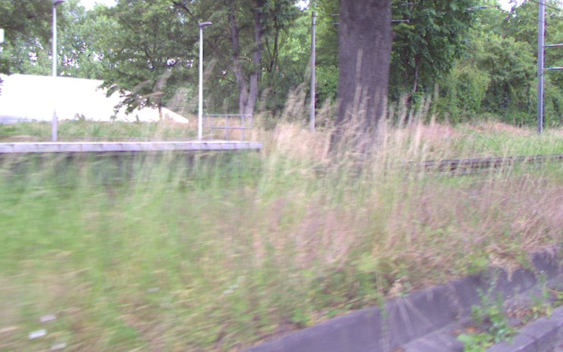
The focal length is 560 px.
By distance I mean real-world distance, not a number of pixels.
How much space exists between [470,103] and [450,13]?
10195mm

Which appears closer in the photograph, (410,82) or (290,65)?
(290,65)

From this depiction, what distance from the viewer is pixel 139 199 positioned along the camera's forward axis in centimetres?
428

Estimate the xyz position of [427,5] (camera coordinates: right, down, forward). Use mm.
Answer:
(7510, -8536, 29919)

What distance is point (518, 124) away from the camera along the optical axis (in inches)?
1791

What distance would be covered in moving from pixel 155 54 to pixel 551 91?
35.7 m

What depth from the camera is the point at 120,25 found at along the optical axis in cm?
2531

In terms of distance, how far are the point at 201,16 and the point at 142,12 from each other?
13.2 feet

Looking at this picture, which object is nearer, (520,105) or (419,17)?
(419,17)

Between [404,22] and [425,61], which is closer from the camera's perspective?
[404,22]

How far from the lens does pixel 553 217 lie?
6.36 metres

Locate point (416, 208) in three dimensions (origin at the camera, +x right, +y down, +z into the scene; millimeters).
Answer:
(1249, 280, 5542)

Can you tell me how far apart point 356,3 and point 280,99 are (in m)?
19.3

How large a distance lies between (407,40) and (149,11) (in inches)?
545

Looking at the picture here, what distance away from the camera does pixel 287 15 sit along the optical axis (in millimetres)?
22704

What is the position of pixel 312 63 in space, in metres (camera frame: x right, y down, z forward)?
(0.23, -0.84, 4.35)

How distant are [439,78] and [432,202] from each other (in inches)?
1205

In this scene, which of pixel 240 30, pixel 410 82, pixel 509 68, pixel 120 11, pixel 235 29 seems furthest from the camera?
pixel 509 68

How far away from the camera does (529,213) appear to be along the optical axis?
597 centimetres

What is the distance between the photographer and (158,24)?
22411 mm

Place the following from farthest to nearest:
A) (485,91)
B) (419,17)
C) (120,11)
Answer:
(485,91), (419,17), (120,11)

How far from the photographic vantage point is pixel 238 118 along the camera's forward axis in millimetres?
23360

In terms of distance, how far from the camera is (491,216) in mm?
5670
